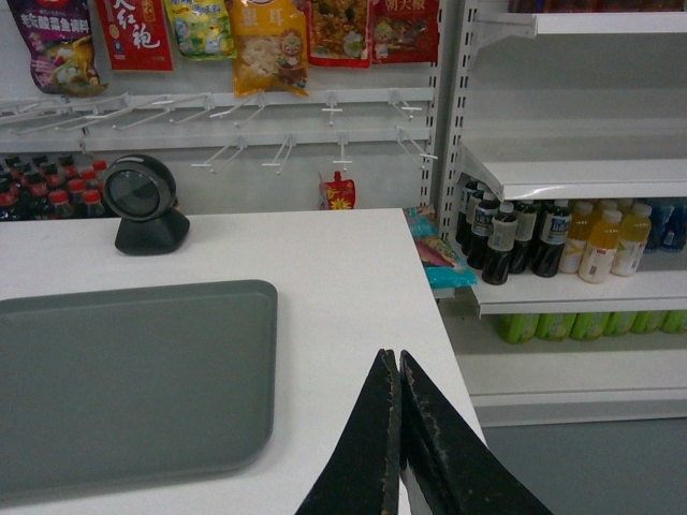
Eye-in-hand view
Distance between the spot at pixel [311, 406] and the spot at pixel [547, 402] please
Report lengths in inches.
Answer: 36.4
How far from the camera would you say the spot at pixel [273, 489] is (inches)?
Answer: 12.6
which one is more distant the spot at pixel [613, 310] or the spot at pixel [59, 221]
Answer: spot at pixel [613, 310]
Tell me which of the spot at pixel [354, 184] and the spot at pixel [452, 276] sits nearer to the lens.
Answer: spot at pixel [452, 276]
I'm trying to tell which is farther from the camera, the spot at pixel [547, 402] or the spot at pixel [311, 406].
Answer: spot at pixel [547, 402]
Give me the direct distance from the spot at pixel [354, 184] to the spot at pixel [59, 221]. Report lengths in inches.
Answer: 27.8
